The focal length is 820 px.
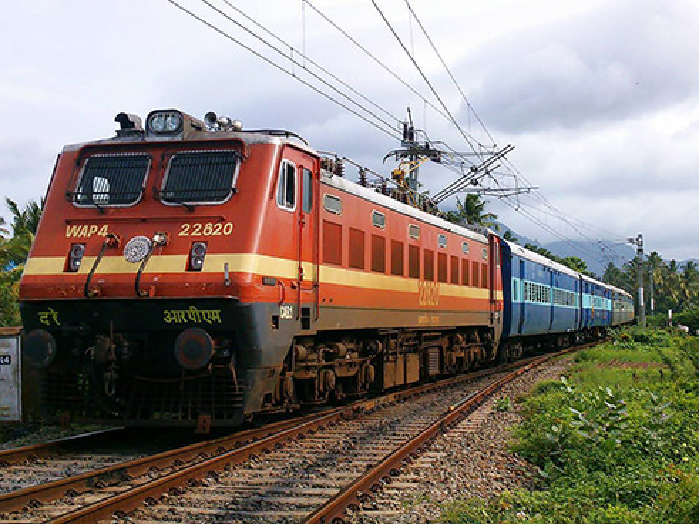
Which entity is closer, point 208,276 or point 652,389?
point 208,276

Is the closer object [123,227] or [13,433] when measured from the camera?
[123,227]

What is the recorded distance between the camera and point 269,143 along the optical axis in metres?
9.51

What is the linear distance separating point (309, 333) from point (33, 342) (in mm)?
3227

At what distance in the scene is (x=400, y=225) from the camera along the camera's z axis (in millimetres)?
13804

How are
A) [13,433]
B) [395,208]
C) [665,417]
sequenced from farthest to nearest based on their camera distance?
1. [395,208]
2. [13,433]
3. [665,417]

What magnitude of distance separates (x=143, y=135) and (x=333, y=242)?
9.34 feet

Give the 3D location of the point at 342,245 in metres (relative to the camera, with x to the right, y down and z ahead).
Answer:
(-0.10, -0.23, 11.39)

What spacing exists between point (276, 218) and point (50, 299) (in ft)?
8.77

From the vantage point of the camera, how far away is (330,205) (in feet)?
36.1

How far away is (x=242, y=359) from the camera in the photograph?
892cm

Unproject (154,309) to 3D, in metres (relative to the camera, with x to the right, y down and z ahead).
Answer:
(-2.11, 0.52, 8.88)

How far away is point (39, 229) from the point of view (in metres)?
9.59

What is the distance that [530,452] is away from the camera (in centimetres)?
869

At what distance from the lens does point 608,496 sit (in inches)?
258

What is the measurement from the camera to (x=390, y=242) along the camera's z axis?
13.3 meters

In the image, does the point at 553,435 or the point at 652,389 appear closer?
the point at 553,435

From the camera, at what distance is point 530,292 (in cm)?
2464

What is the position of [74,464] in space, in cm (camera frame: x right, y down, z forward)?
(-277, 204, 824)

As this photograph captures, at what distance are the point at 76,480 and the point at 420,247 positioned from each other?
889 centimetres

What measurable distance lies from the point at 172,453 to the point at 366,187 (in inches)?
238

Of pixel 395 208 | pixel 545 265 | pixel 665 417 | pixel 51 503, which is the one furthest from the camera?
pixel 545 265

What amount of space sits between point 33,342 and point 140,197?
2009 mm
